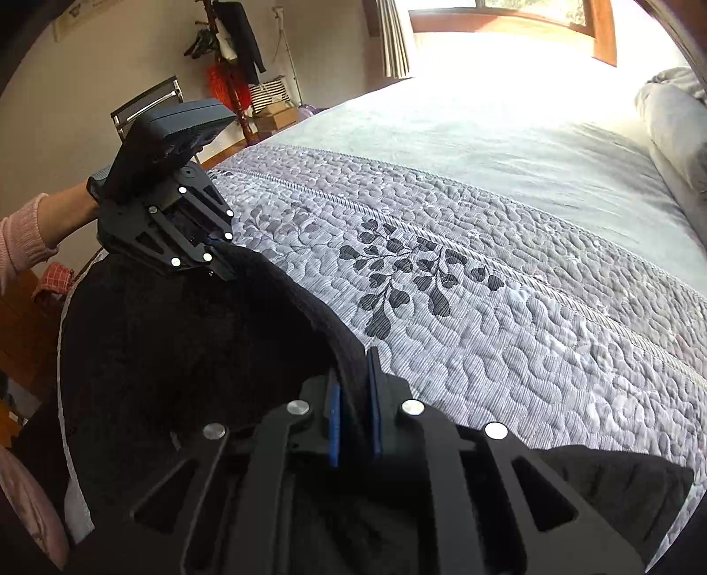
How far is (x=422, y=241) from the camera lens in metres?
0.30

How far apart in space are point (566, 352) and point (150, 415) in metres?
0.36

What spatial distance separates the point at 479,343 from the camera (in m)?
0.21

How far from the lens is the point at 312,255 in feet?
1.03

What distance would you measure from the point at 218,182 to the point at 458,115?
690 mm

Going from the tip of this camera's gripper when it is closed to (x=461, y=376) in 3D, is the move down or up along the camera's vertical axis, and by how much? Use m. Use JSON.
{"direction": "down", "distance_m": 0.029}

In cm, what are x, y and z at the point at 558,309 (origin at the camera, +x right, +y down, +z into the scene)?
(19.7, 1.9, 20.8)

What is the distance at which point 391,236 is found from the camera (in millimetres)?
317

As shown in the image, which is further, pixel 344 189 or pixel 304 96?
pixel 304 96

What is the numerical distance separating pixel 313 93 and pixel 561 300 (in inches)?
106.84

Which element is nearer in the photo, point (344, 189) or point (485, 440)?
point (485, 440)

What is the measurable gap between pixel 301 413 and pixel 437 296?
0.646 feet

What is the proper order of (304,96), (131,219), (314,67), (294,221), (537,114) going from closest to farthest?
(131,219), (294,221), (537,114), (314,67), (304,96)

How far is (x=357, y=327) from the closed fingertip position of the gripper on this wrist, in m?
0.11

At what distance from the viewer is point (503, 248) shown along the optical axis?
276mm

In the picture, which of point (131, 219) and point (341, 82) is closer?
point (131, 219)

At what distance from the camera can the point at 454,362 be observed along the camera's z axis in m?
0.20

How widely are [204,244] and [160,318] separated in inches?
3.19

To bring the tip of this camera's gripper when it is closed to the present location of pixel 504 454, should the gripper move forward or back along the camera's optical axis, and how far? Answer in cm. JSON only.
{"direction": "back", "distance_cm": 7.4}

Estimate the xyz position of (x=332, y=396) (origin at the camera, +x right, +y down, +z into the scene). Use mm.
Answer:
(-8, 36, 87)

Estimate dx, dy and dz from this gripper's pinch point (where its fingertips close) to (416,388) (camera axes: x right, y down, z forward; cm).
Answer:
(4.5, 3.6, 6.0)

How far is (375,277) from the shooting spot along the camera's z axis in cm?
27.4

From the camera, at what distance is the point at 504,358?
7.53 inches

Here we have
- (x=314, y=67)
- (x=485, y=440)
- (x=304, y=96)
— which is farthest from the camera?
(x=304, y=96)

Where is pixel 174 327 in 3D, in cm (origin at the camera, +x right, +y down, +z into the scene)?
(-14.7, 3.0, 18.3)

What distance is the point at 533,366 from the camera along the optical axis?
18.0 cm

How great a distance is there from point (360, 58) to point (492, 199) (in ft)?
6.85
